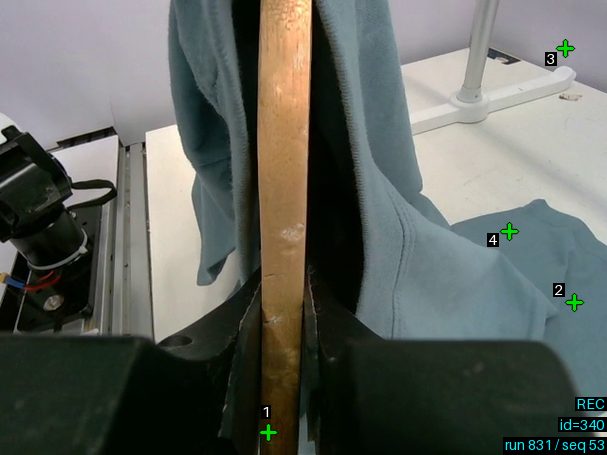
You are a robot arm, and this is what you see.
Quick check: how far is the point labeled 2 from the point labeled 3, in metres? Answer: 0.515
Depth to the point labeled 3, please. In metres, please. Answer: 0.614
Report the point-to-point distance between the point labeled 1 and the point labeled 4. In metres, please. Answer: 0.366
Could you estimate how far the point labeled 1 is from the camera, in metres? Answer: 0.106
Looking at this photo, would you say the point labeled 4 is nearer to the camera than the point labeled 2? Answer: nope
